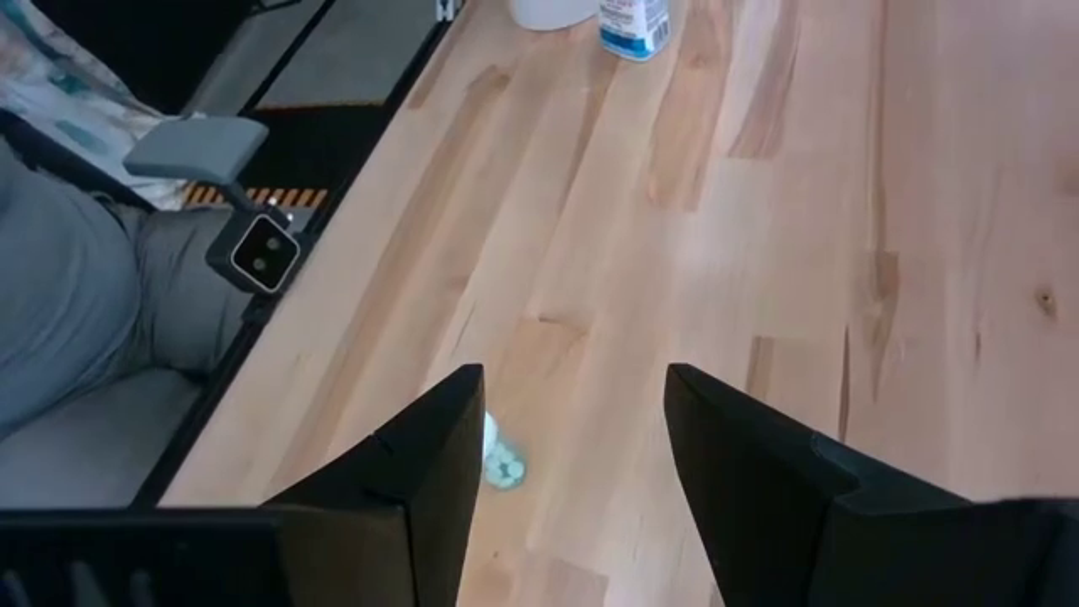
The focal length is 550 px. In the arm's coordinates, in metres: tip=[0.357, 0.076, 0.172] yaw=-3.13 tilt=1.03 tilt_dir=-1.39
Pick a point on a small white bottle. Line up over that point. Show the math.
Small white bottle: at (643, 39)
Going straight down, the gripper lands at: (664, 571)
Gap right in the picture ~ 0.039 m (as if seen from straight overhead; perspective puts the point's pixel left of the landing spot)
Gap up in the picture ~ 0.367 m
Picture right, in the arm's axes = (cos(yaw), sin(yaw)) = (cos(-3.13), sin(-3.13)) = (-1.000, -0.012)
Picture up, in the arm's axes = (-sin(yaw), cos(yaw)) = (0.012, -1.000)
Move = gap right * picture right + gap up * picture up = 0.039 * (-1.000, -0.012) + 0.367 * (0.012, -1.000) = (-0.035, -0.367) m
New position = tip + move = (0.357, 0.076) + (-0.035, -0.367) = (0.322, -0.291) m
Length of the move = sqrt((-0.035)**2 + (-0.367)**2) = 0.369 m
Lined up before moving (within 0.02 m)? 0.369 >= 0.02, so no
